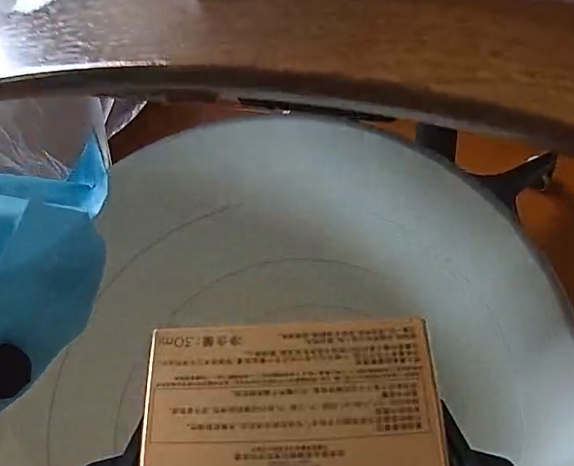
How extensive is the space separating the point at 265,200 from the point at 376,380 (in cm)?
16.8

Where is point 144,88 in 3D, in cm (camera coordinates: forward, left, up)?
(13.5, 3.9, 4.1)

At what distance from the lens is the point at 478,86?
10.1 centimetres

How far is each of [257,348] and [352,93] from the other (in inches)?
2.34

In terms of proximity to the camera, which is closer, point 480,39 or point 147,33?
point 480,39

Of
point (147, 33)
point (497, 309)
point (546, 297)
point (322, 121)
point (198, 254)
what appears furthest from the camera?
point (198, 254)

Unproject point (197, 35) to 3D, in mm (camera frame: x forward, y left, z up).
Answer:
(129, 24, 53)

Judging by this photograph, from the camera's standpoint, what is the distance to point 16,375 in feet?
0.408

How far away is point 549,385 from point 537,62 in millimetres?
118

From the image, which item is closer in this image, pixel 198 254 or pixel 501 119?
pixel 501 119

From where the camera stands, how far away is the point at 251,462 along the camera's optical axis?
88 millimetres

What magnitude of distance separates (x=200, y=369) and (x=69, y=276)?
5.2cm

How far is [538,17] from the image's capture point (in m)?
0.107

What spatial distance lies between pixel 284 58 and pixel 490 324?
0.137 meters

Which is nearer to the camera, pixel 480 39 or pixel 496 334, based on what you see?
pixel 480 39

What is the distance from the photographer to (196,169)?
10.05 inches

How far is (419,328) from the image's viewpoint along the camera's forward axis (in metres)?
0.105

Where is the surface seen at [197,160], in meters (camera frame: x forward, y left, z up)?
(0.253, 0.044, 0.036)

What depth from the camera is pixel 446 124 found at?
0.110m

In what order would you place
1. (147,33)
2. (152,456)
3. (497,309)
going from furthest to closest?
(497,309)
(147,33)
(152,456)

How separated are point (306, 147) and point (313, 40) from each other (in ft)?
0.393

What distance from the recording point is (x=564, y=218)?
93.0 centimetres

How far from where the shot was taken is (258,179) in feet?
0.829
